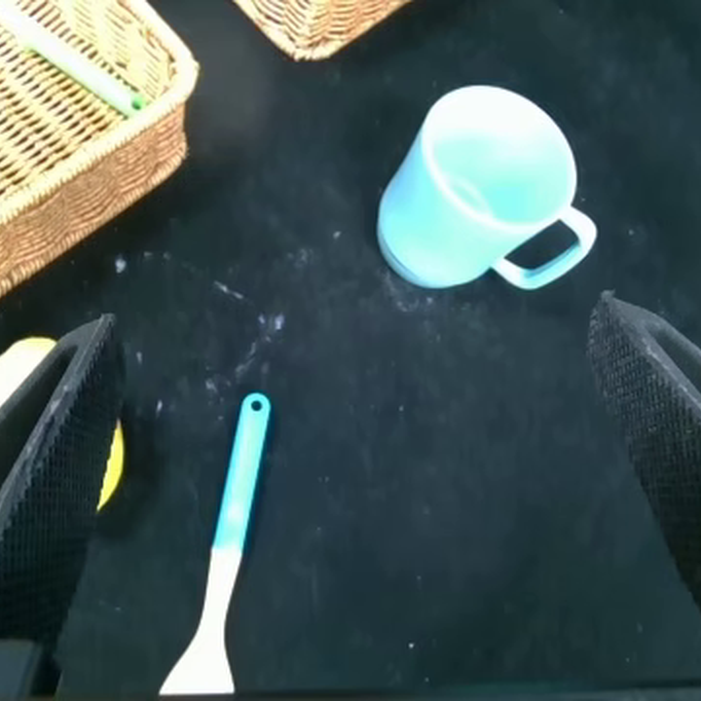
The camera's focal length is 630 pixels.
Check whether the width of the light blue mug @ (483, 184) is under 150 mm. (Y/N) Y
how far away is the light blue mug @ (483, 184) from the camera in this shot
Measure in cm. 35.0 cm
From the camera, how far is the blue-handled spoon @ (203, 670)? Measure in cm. 29.1 cm
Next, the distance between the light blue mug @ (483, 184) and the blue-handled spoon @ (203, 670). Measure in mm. 289 mm
